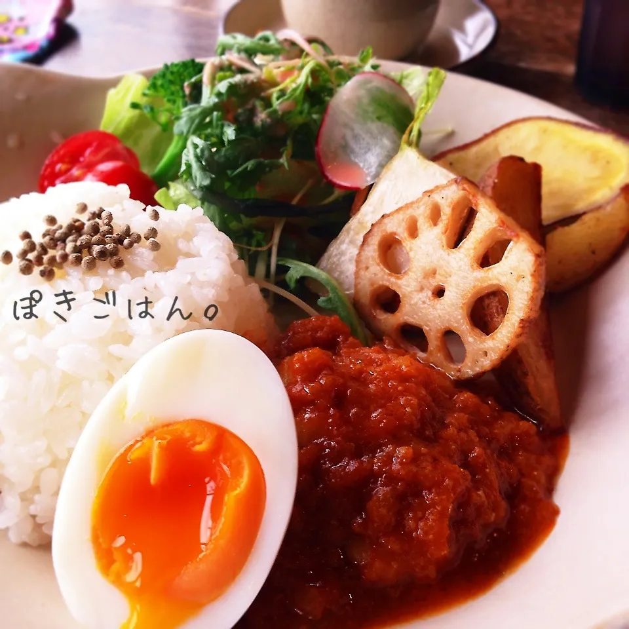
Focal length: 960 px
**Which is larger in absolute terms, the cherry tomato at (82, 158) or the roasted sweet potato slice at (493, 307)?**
the roasted sweet potato slice

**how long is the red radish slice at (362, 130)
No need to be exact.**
39 mm

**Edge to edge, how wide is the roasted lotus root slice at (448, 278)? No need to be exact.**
51 mm

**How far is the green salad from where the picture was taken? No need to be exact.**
309 mm

